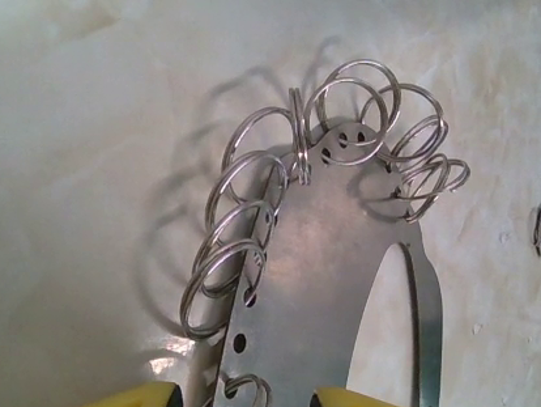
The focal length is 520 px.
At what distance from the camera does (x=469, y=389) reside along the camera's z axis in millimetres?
218

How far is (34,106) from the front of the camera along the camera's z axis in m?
0.08

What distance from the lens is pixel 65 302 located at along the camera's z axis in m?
0.08

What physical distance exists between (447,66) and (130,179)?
15.4 centimetres

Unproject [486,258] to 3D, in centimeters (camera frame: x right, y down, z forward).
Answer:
(9.7, 2.5, 23.5)

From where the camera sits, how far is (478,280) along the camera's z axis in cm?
22.8

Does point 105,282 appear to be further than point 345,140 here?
No

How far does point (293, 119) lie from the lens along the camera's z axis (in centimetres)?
13.0

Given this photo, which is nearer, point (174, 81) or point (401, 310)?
point (174, 81)

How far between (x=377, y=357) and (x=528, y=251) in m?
0.16

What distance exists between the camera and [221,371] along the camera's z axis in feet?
0.35

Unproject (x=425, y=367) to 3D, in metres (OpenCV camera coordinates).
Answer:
(0.055, 0.058, 0.184)

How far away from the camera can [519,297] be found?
0.27 metres

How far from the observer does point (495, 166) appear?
24.5 centimetres

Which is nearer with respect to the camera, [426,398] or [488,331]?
[426,398]

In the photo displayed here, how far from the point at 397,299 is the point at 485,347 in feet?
0.29

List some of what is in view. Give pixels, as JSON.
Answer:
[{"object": "band", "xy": [315, 245]}]

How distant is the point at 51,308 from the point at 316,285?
7.2 cm
